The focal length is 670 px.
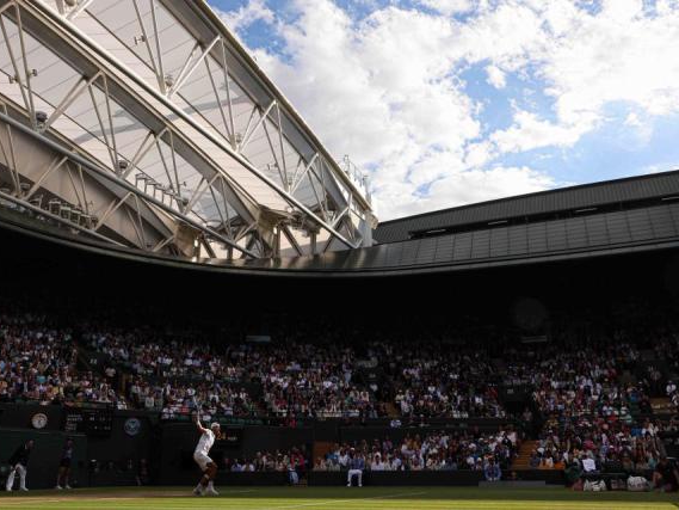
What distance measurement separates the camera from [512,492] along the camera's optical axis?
1804cm

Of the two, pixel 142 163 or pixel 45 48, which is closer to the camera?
pixel 45 48

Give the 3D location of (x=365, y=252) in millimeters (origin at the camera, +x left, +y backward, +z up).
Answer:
(-1490, -38102, 135)

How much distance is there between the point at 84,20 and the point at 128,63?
2.82 meters

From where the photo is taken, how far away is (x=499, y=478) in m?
24.5

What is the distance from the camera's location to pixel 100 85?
81.3ft

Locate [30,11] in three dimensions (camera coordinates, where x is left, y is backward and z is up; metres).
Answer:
(9.47, -20.25, 7.46)

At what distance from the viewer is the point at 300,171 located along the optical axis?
33591 millimetres

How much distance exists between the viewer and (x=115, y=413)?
27205mm

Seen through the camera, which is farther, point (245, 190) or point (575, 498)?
point (245, 190)

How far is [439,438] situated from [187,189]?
17440 millimetres

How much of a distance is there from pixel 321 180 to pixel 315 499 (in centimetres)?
2037

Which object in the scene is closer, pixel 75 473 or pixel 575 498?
pixel 575 498

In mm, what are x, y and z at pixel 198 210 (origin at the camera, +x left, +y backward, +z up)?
(7769, -36628, 2433)

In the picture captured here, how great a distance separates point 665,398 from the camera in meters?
31.4

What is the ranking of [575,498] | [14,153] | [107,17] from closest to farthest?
[575,498], [107,17], [14,153]

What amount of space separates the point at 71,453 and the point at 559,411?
2072cm

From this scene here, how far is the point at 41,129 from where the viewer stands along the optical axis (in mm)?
21088

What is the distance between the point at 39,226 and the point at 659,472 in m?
25.3

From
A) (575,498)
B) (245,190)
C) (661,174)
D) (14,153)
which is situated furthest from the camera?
(661,174)

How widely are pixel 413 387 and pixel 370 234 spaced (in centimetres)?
962

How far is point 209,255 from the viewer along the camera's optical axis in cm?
3988

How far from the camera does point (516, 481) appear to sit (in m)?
24.2
